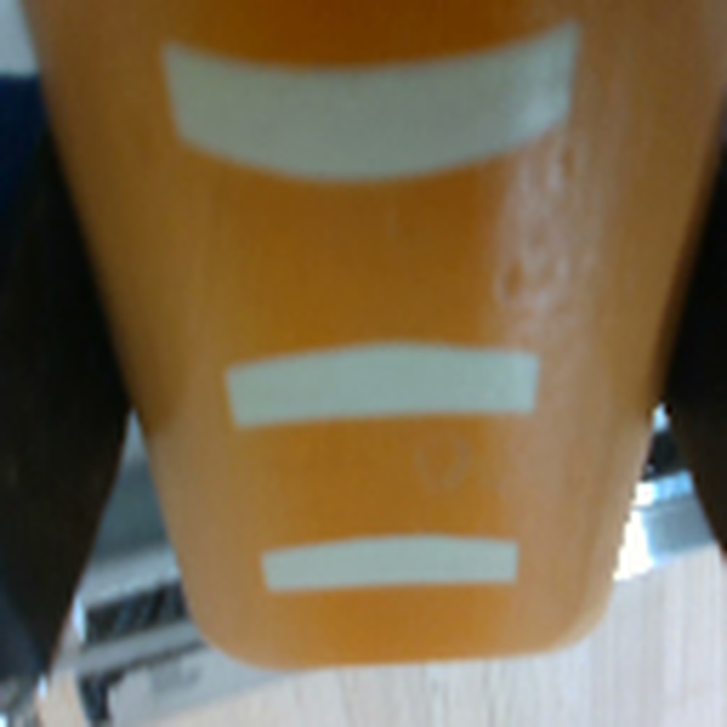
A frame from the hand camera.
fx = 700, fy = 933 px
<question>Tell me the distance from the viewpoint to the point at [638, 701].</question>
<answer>29.0 centimeters.</answer>
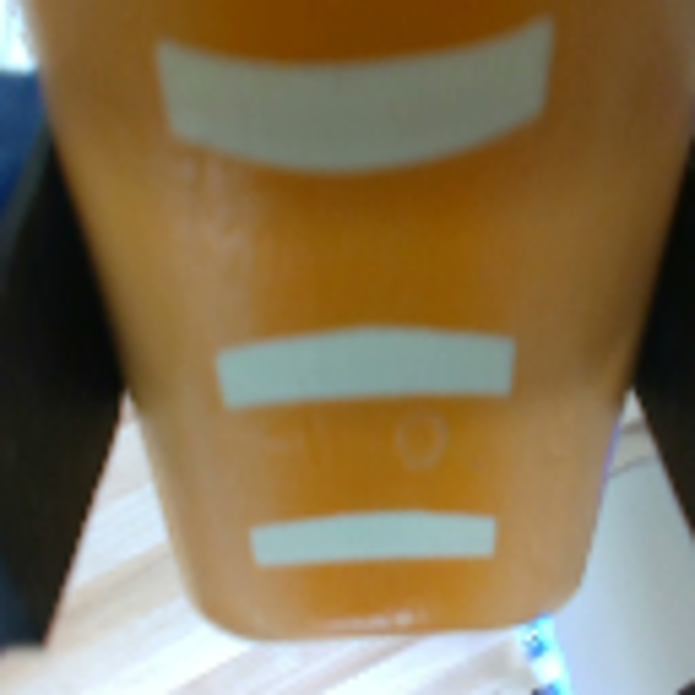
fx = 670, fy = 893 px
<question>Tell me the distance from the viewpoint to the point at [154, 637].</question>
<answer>42.3 centimeters.</answer>
